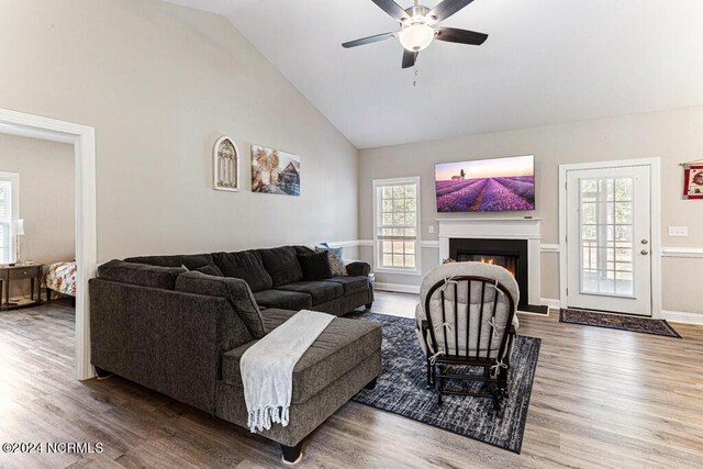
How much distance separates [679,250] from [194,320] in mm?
5678

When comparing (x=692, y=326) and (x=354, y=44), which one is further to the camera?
(x=692, y=326)

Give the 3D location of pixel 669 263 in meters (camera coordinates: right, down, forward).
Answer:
(4.13, 0.37, 4.62)

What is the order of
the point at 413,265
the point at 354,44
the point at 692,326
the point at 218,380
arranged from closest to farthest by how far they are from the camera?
the point at 218,380
the point at 354,44
the point at 692,326
the point at 413,265

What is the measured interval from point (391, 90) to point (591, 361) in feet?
13.4

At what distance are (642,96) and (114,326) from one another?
6.25m

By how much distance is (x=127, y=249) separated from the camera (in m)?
3.36

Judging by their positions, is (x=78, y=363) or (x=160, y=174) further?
(x=160, y=174)

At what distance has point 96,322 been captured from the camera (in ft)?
9.83

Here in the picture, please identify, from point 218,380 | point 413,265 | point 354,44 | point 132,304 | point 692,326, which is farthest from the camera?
point 413,265

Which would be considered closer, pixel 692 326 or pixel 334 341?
pixel 334 341

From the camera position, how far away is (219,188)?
4242 millimetres

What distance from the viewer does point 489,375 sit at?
2.57 m

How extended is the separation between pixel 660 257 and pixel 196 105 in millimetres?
6068

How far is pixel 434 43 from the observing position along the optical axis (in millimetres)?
4164

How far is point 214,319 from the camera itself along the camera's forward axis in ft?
6.94

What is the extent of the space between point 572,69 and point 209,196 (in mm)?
4587

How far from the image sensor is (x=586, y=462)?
1914mm

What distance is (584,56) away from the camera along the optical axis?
407cm

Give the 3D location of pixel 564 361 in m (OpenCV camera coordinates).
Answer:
(1.98, 1.19, 3.31)

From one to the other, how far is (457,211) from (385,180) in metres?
1.54

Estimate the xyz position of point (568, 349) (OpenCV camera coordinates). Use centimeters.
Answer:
(221, 117, 362)

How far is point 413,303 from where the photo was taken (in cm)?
566
